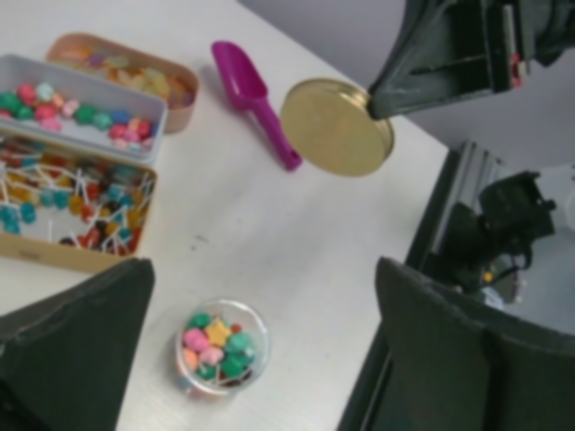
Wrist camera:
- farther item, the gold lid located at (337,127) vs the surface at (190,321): The surface at (190,321).
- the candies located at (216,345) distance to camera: 35.5 cm.
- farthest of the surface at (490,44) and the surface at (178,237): The surface at (178,237).
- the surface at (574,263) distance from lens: 74.2 cm.
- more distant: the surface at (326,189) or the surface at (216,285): The surface at (326,189).
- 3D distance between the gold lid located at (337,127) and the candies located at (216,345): 22.5 cm.
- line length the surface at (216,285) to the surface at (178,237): 7.2 cm.
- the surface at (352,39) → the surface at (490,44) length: 56.0 cm.
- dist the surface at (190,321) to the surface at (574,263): 74.0 cm.
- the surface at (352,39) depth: 75.7 cm.
